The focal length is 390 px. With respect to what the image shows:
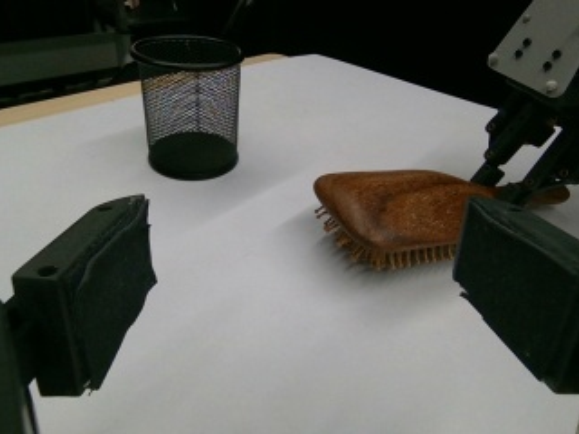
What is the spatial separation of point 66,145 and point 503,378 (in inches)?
15.48

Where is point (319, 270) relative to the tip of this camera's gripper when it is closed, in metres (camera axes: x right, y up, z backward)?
(0.013, -0.030, -0.153)

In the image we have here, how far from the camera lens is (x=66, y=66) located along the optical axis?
154.7cm

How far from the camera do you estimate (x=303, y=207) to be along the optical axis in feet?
1.06

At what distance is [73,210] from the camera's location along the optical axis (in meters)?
0.29

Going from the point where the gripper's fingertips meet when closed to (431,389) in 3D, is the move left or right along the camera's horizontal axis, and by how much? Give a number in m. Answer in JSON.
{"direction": "right", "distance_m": 0.067}

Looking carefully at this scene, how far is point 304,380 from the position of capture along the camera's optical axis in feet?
0.66

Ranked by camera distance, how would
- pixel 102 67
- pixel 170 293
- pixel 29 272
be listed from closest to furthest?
pixel 29 272, pixel 170 293, pixel 102 67

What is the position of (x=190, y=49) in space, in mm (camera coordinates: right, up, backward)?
(-84, 143, -330)

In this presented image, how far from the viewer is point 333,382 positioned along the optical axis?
202 millimetres

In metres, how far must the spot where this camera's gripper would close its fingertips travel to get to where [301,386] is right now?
0.12

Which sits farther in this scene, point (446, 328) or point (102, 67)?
point (102, 67)

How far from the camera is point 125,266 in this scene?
86 millimetres

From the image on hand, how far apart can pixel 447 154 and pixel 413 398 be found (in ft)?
0.99

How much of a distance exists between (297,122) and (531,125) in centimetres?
24.0

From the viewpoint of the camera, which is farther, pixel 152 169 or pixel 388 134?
pixel 388 134

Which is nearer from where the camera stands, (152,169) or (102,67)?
(152,169)

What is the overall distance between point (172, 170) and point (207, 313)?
0.501 feet

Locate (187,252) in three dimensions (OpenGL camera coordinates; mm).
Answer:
(-70, -24, -266)

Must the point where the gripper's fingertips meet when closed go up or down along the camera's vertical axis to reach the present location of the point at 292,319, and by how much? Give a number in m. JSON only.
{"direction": "down", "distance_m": 0.054}

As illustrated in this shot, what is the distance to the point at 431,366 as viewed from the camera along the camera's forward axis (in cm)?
21.6

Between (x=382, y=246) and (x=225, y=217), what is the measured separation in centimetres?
12.2

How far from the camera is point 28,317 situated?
0.219ft

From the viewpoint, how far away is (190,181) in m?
0.34

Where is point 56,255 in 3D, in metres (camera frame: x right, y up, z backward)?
(-0.043, -0.007, -0.070)

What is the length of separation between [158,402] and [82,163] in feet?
0.80

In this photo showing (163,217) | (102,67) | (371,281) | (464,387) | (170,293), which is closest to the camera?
(464,387)
